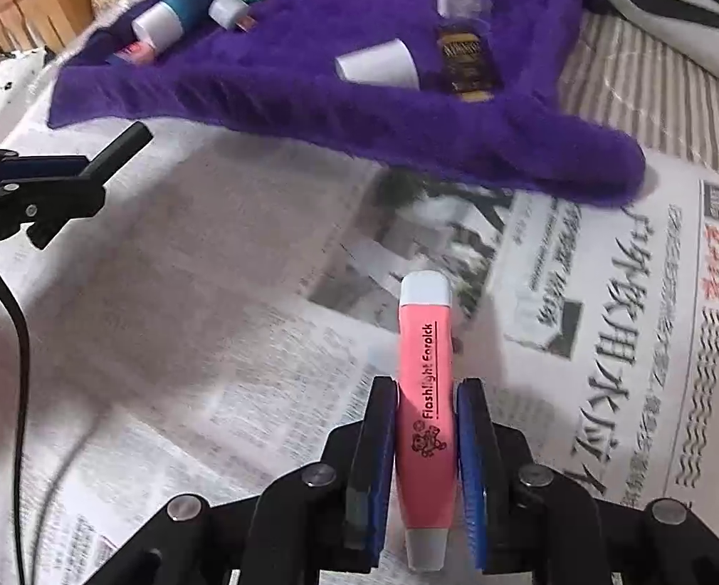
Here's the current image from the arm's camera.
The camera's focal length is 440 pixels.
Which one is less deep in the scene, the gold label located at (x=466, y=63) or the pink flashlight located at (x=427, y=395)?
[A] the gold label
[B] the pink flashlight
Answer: [B] the pink flashlight
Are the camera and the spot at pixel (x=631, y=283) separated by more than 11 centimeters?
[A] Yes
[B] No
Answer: [A] Yes
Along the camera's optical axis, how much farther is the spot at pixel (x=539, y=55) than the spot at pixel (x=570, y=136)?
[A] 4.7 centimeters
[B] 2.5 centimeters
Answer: [B] 2.5 centimeters
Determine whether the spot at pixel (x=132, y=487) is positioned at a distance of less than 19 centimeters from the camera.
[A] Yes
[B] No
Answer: [A] Yes
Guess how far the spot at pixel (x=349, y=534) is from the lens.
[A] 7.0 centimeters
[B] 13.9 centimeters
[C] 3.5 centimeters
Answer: [A] 7.0 centimeters
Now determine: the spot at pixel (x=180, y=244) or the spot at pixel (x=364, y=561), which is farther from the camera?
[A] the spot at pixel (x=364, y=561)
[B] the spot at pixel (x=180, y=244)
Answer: [B] the spot at pixel (x=180, y=244)
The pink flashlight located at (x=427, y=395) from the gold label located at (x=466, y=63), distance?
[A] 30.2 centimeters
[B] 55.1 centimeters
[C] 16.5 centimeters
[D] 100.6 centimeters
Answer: [C] 16.5 centimeters
